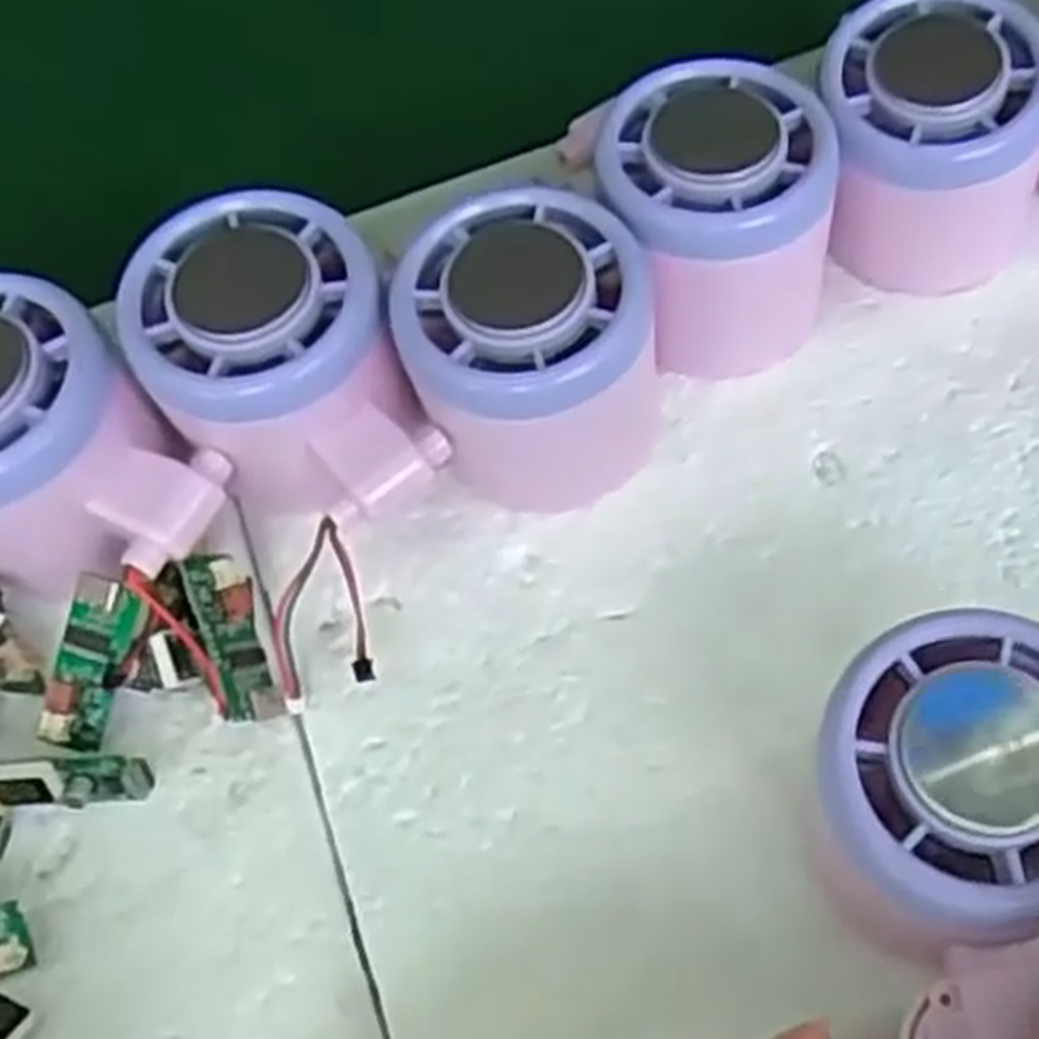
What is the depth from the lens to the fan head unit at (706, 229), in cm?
30.7
